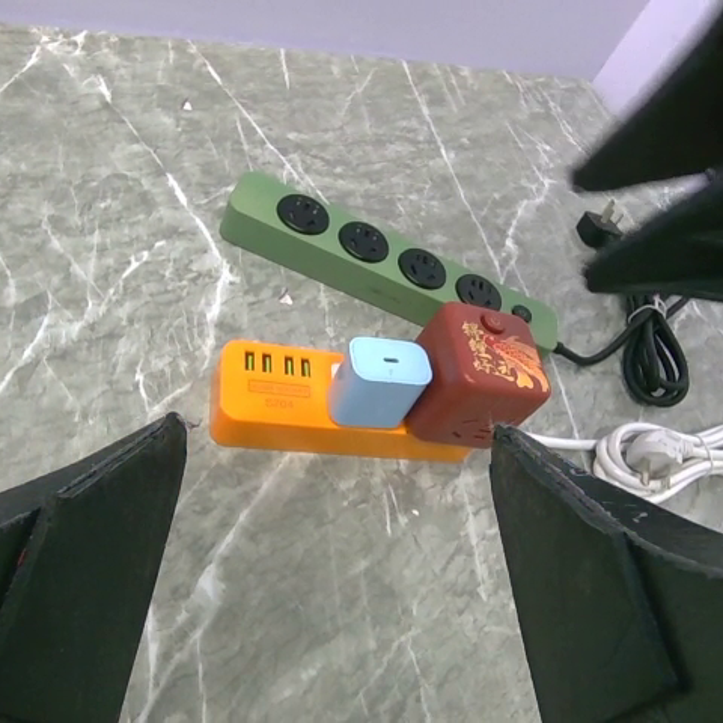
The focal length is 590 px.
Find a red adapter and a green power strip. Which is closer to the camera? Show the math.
Red adapter: pixel (490, 383), depth ≈ 28.5 cm
Green power strip: pixel (276, 222), depth ≈ 38.4 cm
Compare the depths: 28.5 < 38.4
Closer to the camera: red adapter
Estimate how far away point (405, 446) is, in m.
0.34
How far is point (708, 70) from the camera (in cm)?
21.2
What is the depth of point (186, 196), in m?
0.41
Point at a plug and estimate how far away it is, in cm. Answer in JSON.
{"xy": [597, 229], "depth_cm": 56.3}
